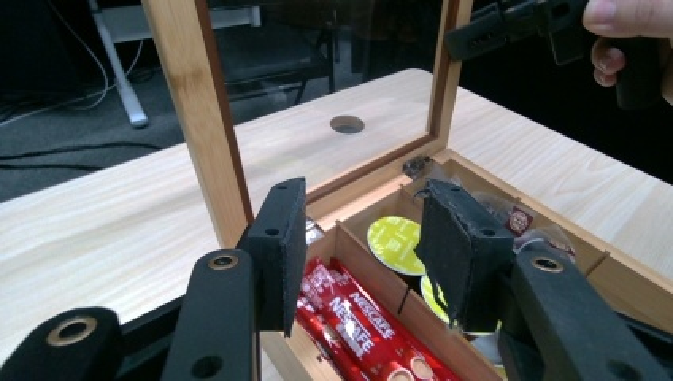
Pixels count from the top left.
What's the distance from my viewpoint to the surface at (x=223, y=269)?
68 mm

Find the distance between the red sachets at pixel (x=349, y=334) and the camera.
210 mm

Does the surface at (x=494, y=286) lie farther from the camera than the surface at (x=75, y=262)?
no

